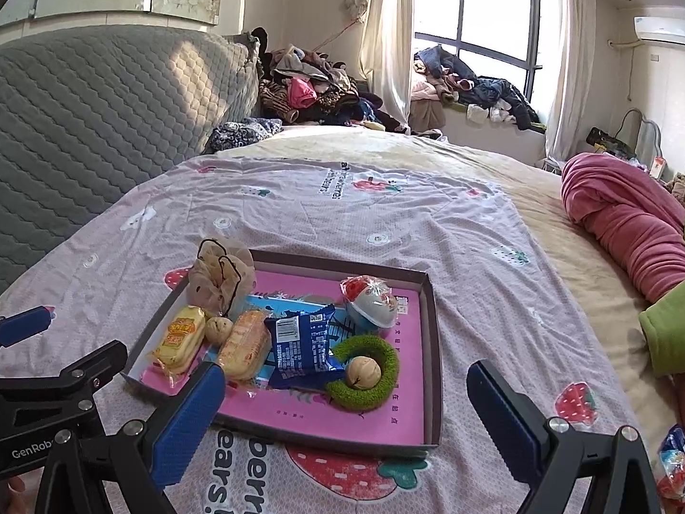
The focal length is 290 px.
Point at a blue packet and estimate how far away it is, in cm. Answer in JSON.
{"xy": [306, 363], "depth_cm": 25.0}
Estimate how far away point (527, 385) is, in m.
0.265
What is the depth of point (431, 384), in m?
0.260
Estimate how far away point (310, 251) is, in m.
0.421
